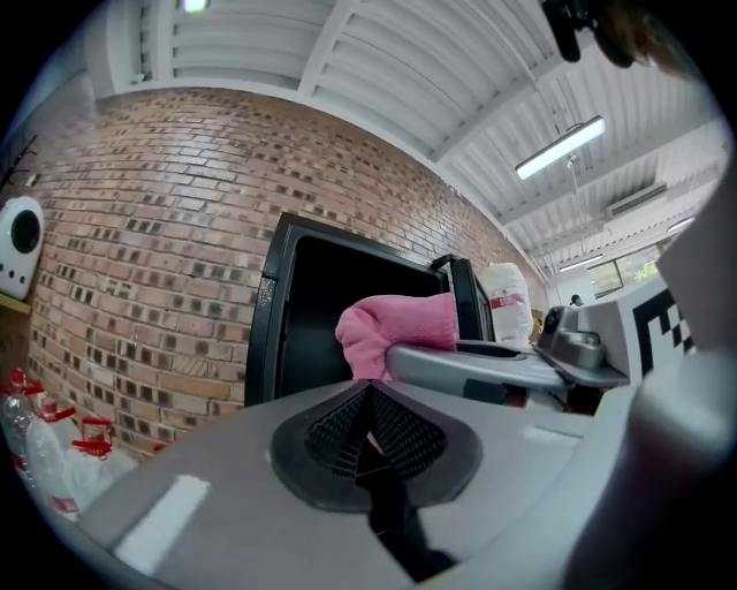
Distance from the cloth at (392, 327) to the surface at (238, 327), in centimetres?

54.6 centimetres

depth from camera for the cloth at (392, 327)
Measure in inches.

4.7 inches

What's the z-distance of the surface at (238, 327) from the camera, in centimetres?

46.3 centimetres

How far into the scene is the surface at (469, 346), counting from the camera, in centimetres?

13.1 centimetres

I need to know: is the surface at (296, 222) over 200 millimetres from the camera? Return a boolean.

True

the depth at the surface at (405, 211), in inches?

40.2 inches

